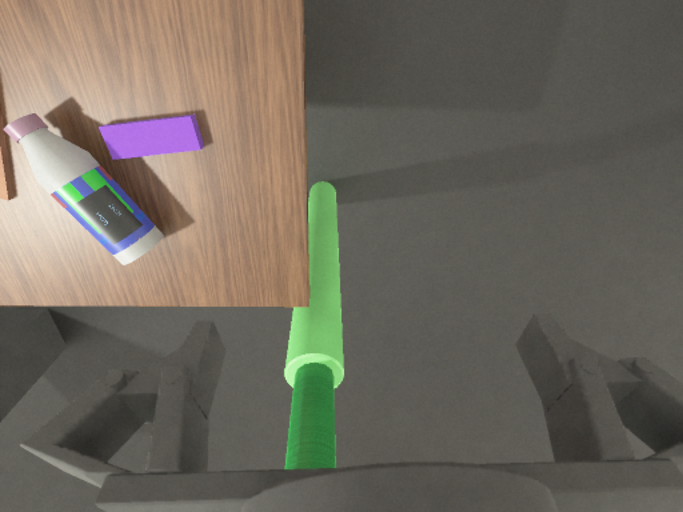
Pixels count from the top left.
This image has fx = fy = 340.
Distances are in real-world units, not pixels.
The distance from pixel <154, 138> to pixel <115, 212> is 86 millimetres.
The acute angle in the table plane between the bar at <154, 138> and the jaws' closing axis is 5 degrees.
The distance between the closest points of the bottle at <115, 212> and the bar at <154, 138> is 14 millimetres.
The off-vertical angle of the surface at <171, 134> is 90 degrees.
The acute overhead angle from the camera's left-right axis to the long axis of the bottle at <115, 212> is 62 degrees.
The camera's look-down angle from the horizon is 59 degrees.
